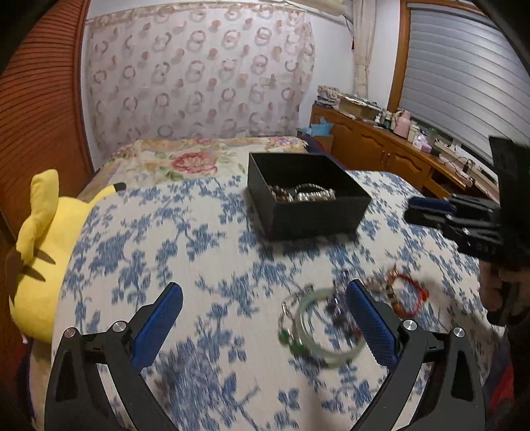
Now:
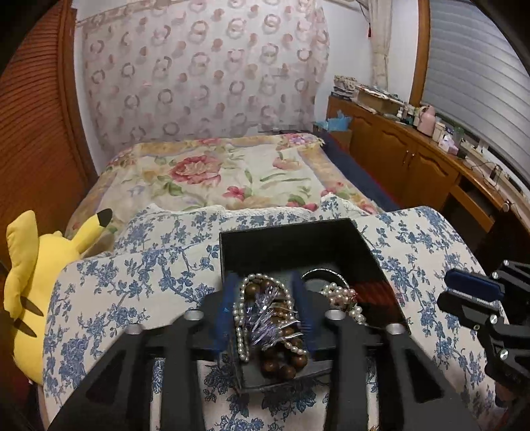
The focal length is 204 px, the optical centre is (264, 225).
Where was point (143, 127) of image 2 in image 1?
[139, 128]
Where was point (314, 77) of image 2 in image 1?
[299, 87]
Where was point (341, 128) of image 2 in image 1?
[323, 133]
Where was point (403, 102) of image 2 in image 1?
[381, 109]
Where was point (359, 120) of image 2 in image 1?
[341, 126]
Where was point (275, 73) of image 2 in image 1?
[264, 82]
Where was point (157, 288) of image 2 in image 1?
[197, 196]
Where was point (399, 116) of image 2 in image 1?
[377, 121]
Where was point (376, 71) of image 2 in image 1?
[357, 81]
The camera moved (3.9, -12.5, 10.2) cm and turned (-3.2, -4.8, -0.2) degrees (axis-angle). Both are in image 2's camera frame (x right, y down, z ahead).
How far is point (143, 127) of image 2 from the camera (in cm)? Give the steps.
In image 1: (139, 128)
Lens distortion: too large to triangulate
Depth by eye ≈ 148.3 cm
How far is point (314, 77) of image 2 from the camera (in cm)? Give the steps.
In image 1: (299, 87)
Lens distortion: too large to triangulate
Depth by eye ≈ 155.8 cm
